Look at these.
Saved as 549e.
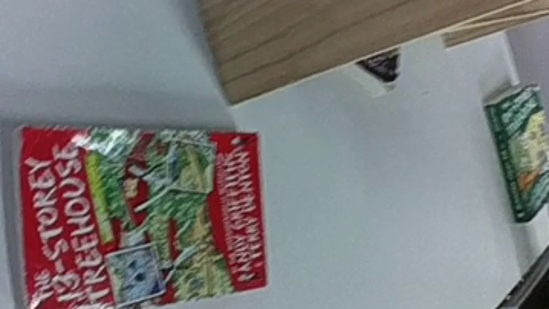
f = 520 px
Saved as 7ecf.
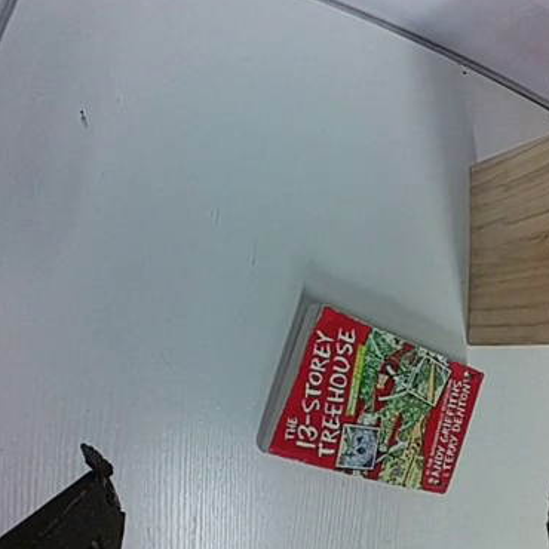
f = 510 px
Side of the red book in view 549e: left.
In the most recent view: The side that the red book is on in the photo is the right.
